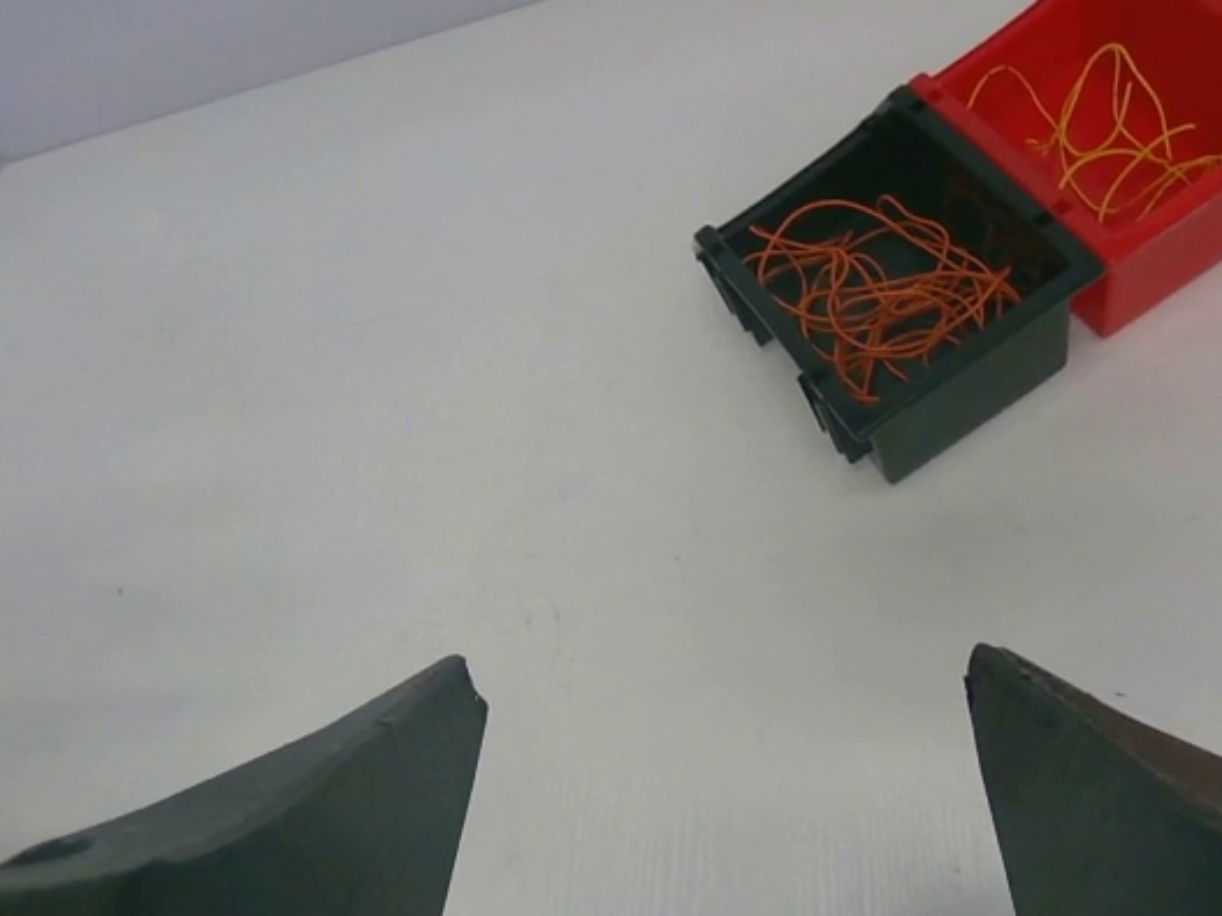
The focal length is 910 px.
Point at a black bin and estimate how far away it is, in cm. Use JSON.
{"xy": [961, 397], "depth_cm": 39.3}
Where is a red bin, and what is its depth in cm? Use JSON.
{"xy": [1169, 235], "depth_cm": 36.9}
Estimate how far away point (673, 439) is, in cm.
47.8
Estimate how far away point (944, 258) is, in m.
0.441
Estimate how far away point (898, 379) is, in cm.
42.7
